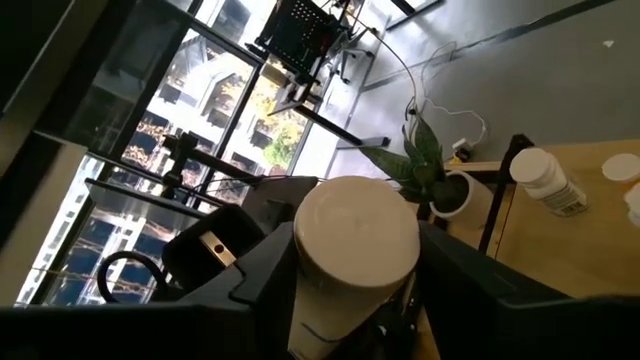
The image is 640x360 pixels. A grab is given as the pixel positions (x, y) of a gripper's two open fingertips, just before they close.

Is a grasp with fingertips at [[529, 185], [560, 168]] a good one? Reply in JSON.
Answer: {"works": false, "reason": "too_narrow"}

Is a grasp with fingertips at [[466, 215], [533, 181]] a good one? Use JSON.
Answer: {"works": false, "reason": "finger_hits_object"}

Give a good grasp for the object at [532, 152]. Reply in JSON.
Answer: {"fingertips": [[520, 198], [570, 156]]}

